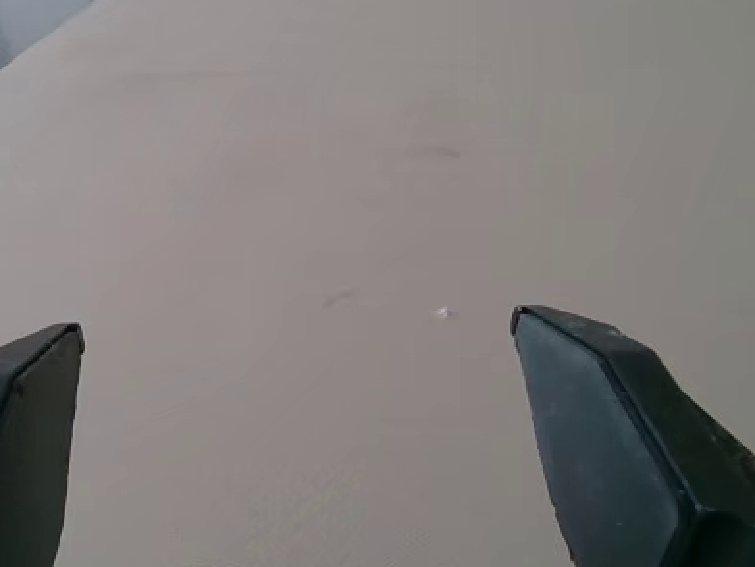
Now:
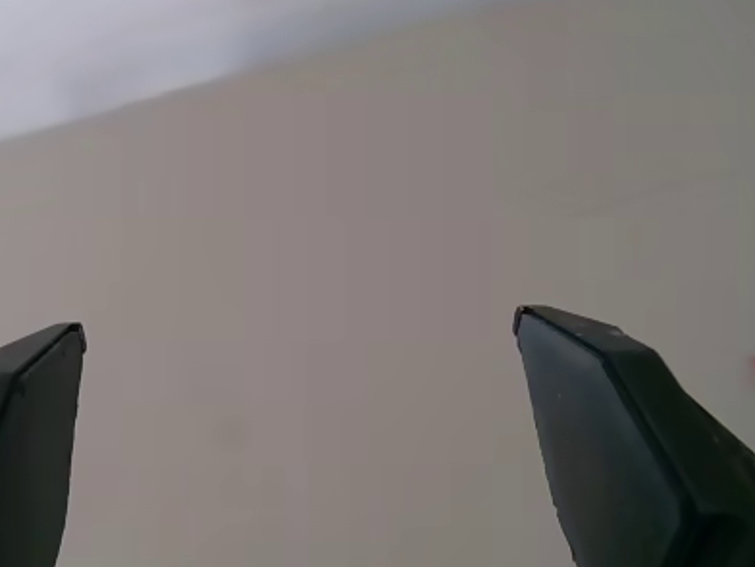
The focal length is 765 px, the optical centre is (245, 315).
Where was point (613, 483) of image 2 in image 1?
on the gripper
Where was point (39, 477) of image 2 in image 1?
on the gripper
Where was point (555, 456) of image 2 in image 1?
on the gripper
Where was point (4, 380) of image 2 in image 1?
on the gripper
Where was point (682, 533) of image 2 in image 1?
on the gripper
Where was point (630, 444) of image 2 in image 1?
on the gripper
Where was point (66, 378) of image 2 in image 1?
on the gripper
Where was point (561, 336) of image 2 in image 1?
on the gripper
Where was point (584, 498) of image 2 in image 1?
on the gripper
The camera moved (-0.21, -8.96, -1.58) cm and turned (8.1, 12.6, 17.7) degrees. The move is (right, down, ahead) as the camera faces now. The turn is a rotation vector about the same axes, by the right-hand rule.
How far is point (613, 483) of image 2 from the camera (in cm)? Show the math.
In image 1: it moves with the camera, so can't triangulate
Depth by eye ≈ 9.0 cm
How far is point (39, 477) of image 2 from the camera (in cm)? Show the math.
In image 1: it moves with the camera, so can't triangulate
Depth by eye ≈ 10.0 cm
